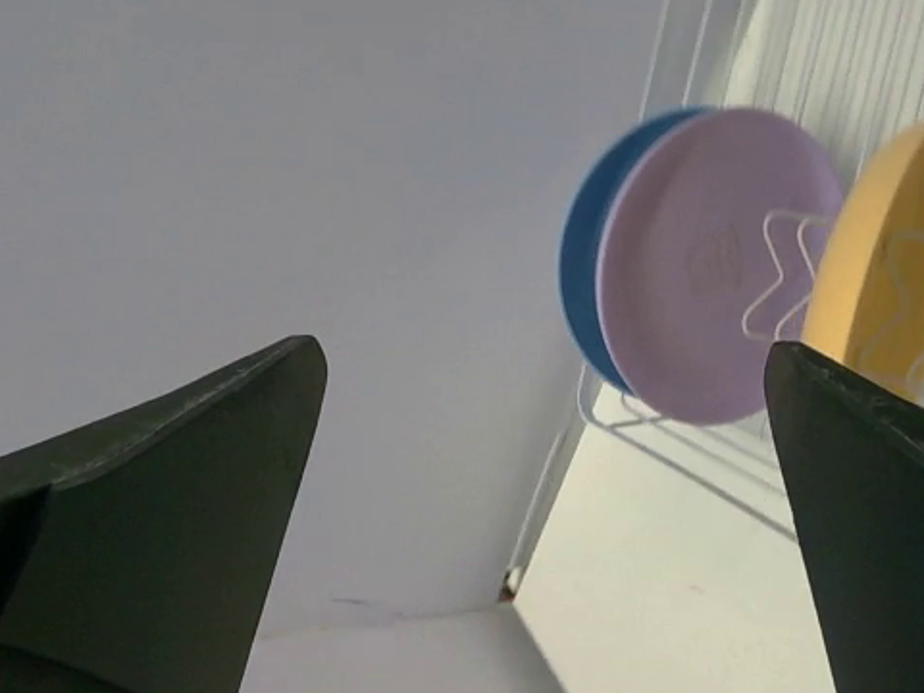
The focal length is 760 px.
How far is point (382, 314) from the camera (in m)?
0.600
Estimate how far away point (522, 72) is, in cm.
57.5
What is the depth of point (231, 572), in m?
0.112
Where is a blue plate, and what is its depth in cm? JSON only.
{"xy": [590, 208], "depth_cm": 45.5}
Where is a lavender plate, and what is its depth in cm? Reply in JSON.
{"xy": [684, 262], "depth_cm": 44.8}
